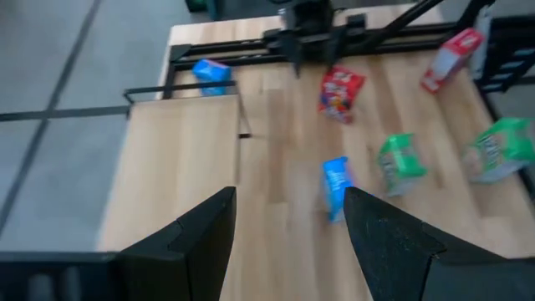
### What is the forward (approach-axis) distance from the jaw tips to the blue cereal box at <337, 172>?
[a] 43.9 in
[b] 11.5 in
[c] 22.5 in
[b]

### What is the forward (approach-axis) distance from the jaw tips to the red cereal box at <343, 83>?
[a] 17.0 in
[b] 10.6 in
[c] 27.3 in
[a]

### What is the forward (approach-axis) distance from the jaw tips to the green box at <404, 170>?
[a] 38.6 in
[b] 11.5 in
[c] 25.8 in
[d] 17.2 in
[b]

### To center the red cereal box at <343, 83> on the gripper's axis, what sideways and vertical motion is required?
[a] 5.1 in to the left, then 0.2 in up
[b] 5.1 in to the right, then 0.2 in up
[b]

### Align with the blue cereal box at <337, 172>: left or right?
[a] left
[b] right
[b]

### am i left of the green box at <404, 170>
[a] No
[b] Yes
[b]

